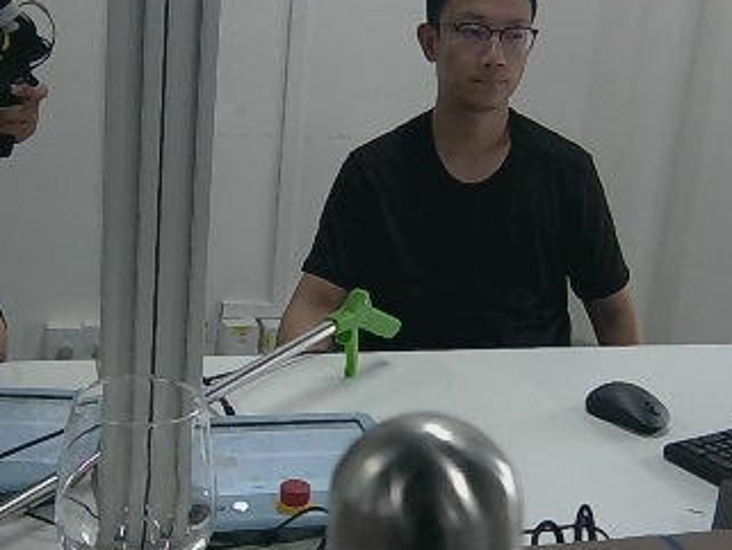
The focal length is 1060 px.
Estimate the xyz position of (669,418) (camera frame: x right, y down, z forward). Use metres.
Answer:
(0.374, 0.177, 1.312)

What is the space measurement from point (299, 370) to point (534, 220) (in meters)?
0.604

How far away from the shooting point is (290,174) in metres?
2.690

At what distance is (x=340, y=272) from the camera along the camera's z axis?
5.977 feet

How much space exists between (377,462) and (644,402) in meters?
1.248

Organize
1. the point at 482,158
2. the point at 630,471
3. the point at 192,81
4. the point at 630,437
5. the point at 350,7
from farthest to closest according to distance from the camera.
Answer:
the point at 350,7, the point at 482,158, the point at 630,437, the point at 630,471, the point at 192,81

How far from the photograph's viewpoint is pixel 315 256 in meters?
1.856

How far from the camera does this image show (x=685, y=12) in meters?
2.535

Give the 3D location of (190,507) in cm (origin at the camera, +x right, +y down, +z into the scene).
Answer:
(-8.2, 10.9, 49.3)

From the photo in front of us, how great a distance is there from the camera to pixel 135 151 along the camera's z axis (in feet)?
1.968

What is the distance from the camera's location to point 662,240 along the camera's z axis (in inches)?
104.36

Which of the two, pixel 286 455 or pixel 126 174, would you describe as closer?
pixel 126 174

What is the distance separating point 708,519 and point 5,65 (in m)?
0.937

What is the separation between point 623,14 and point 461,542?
2.782 m

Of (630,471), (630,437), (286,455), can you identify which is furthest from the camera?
(630,437)

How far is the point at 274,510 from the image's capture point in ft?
3.161

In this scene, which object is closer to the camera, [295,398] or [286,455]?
[286,455]

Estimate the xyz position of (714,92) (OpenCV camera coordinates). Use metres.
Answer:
(0.810, -0.424, 2.484)

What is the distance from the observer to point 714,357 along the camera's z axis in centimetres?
160.8

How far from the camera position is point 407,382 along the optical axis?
4.561 feet

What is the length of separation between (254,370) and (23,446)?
270mm

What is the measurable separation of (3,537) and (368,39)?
1.934m

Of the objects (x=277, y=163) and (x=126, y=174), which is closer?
(x=126, y=174)
